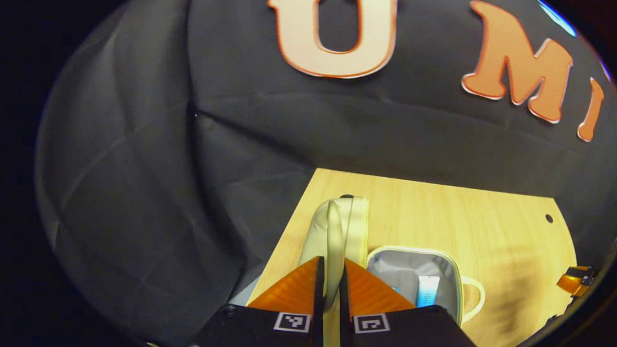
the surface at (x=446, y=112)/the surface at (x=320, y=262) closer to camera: surface at (x=320, y=262)
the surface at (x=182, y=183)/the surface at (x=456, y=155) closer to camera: surface at (x=456, y=155)
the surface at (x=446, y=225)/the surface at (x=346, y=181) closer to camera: surface at (x=446, y=225)
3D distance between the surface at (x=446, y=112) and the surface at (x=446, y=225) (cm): 39.0
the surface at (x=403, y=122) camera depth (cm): 46.1
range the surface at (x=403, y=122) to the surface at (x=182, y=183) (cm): 72.3
